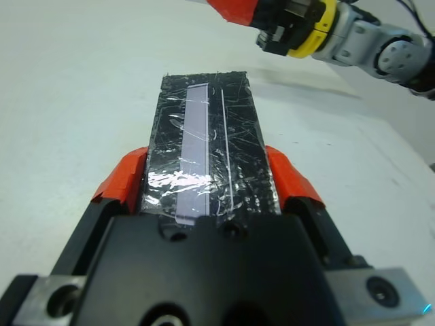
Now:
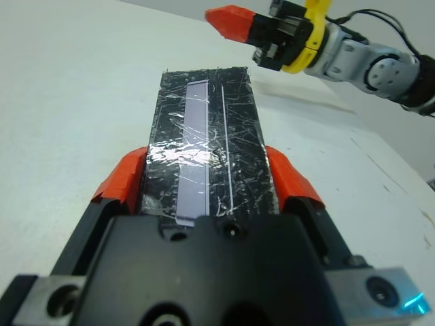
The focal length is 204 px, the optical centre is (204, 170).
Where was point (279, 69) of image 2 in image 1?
[285, 54]
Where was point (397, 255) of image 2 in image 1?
[404, 253]
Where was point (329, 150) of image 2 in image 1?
[336, 142]
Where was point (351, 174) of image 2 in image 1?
[359, 168]
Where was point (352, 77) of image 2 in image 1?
[362, 61]
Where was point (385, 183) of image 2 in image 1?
[392, 176]
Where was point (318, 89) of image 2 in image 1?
[324, 73]
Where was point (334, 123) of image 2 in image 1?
[341, 111]
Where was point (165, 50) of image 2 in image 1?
[163, 33]
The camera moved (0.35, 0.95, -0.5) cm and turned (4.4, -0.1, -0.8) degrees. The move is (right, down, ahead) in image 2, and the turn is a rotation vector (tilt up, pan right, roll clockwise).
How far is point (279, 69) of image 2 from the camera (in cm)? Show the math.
Match in image 1: (285, 54)
Lens distortion: small
Without the rotation = (285, 54) rotated by (-4.4, 0.1, 0.8) degrees = (284, 75)
Disparity in y = 75 − 69 = 6 px, too small to triangulate
Estimated depth ≈ 25.8 cm
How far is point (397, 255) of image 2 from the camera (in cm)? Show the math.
Match in image 1: (404, 253)
Lens distortion: too large to triangulate
Estimated depth ≈ 12.2 cm
